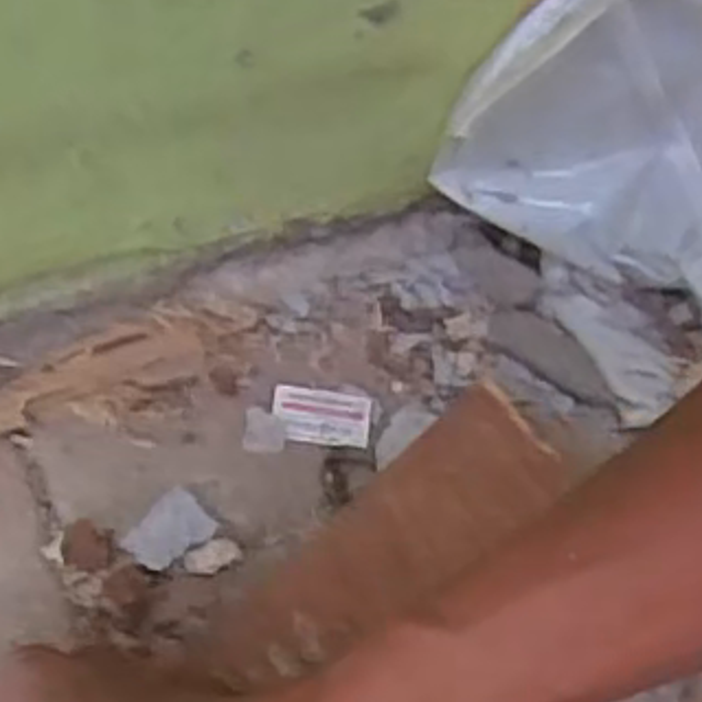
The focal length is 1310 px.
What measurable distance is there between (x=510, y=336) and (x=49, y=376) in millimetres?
212

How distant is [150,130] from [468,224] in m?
0.19

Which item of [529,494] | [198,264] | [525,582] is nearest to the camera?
[525,582]

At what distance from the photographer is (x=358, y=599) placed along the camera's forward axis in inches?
19.33

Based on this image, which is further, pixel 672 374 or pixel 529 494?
pixel 672 374

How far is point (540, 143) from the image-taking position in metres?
0.60

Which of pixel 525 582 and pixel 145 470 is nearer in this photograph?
pixel 525 582

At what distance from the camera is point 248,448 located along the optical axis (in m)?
0.56

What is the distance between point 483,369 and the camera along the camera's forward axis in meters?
0.60

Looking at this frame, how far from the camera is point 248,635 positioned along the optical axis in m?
0.49

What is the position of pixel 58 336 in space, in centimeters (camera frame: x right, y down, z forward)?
(-12.8, -0.6, 56.6)

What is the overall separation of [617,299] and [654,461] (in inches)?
12.26

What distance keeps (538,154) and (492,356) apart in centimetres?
9.4

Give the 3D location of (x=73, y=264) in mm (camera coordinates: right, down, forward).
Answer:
(-115, -36, 540)

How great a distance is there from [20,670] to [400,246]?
0.34m

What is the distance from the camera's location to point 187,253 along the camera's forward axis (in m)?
0.57

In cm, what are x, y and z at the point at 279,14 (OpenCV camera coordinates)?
(-2.7, -12.5, 48.9)

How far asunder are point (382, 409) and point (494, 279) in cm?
9.6

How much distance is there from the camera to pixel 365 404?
22.89 inches

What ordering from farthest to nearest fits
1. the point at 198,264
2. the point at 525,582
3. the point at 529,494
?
the point at 198,264 > the point at 529,494 > the point at 525,582

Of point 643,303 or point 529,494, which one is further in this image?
point 643,303

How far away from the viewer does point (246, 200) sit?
1.827 ft

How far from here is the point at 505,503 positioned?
1.730 ft
